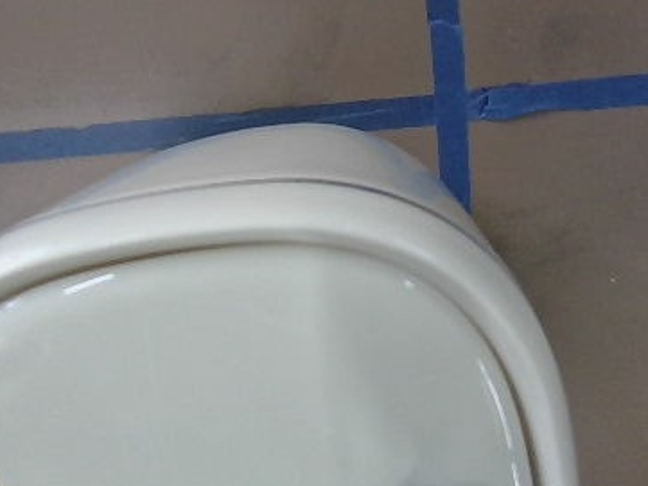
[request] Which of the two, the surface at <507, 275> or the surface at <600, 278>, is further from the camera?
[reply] The surface at <600, 278>.
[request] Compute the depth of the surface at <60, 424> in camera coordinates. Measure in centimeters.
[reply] 14.5 cm.
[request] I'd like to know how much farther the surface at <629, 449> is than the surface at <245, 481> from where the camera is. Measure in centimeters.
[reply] 14.4 cm.
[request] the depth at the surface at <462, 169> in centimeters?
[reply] 26.7 cm.
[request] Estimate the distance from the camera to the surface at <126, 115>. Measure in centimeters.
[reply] 26.7 cm.
